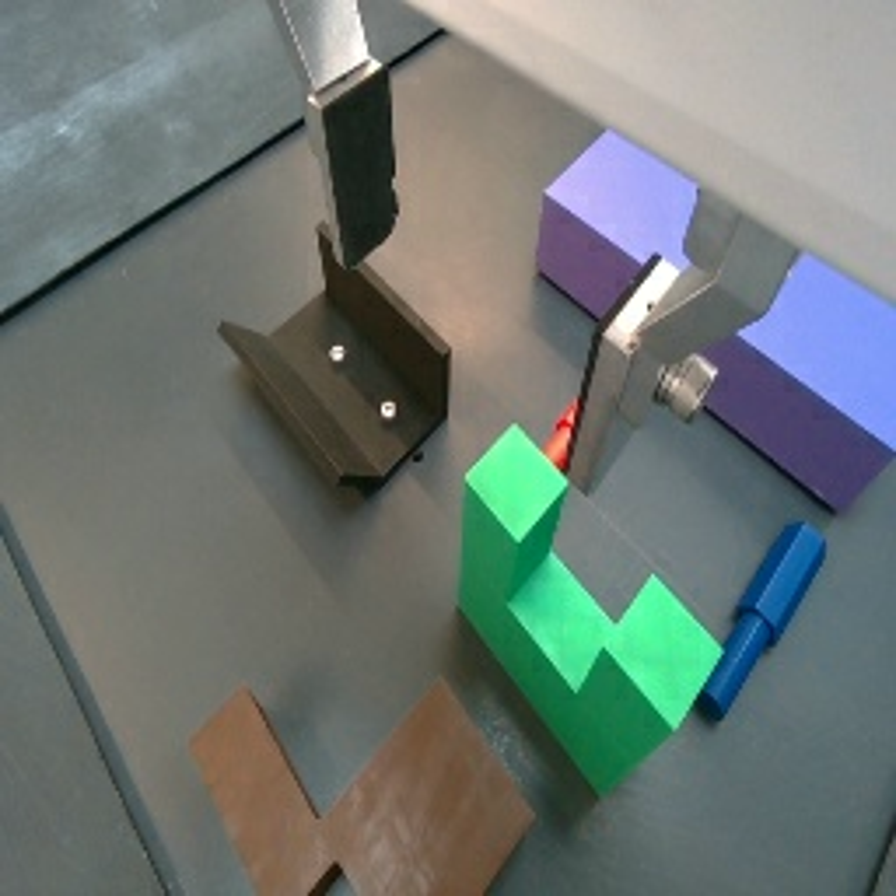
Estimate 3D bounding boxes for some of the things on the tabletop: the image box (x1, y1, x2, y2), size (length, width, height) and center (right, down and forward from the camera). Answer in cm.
- green block: [458, 427, 721, 794], [9.7, 3.3, 9.9], [4.9, 6.0, 24.3] cm
- black metal bracket: [217, 224, 452, 490], [12.5, 8.8, 4.6], [-7.2, -3.9, 34.1] cm

